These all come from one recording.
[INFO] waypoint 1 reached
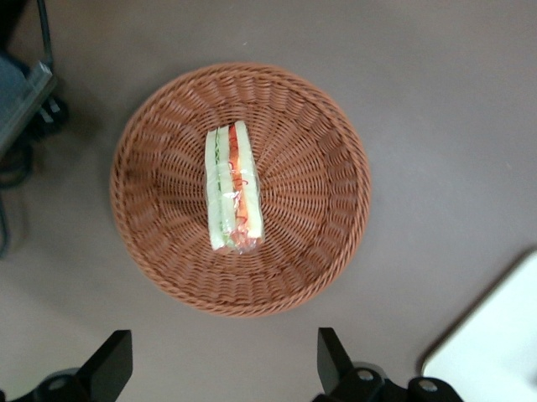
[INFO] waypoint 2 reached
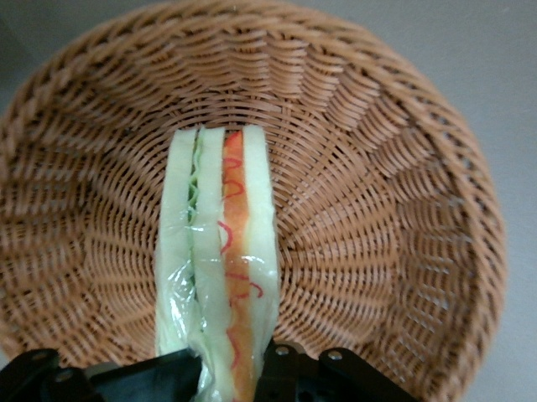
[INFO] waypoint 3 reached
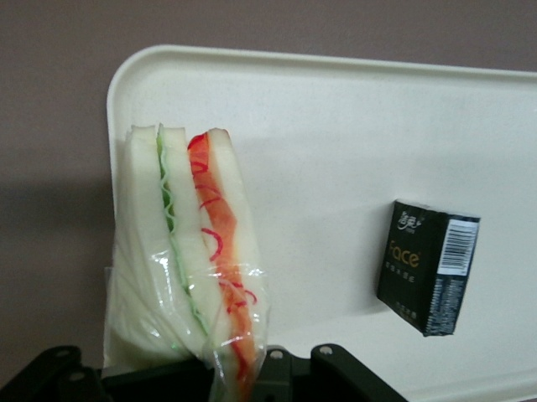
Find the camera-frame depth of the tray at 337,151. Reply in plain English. The distance between the lens and the tray at 337,151 is 0.222 metres.
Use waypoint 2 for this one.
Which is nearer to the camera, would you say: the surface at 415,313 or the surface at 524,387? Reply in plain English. Of the surface at 415,313 and the surface at 524,387, the one in front from the camera's view is the surface at 415,313.
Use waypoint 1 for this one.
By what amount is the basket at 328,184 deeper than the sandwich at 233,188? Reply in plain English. The basket at 328,184 is farther from the camera than the sandwich at 233,188 by 0.093 metres.
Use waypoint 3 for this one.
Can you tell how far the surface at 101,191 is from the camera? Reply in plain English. The z-distance from the camera to the surface at 101,191 is 0.193 metres.
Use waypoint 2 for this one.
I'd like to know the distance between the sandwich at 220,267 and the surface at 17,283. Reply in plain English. Straight-line distance, the sandwich at 220,267 to the surface at 17,283: 0.149 metres.
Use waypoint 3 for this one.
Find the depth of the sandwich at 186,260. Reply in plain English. Looking through the camera, the sandwich at 186,260 is about 0.118 metres away.
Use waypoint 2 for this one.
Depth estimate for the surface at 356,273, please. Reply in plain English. As far as I can tell, the surface at 356,273 is 0.216 metres from the camera.
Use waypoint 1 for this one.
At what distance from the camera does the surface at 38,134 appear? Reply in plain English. In camera coordinates, the surface at 38,134 has a depth of 0.382 metres.
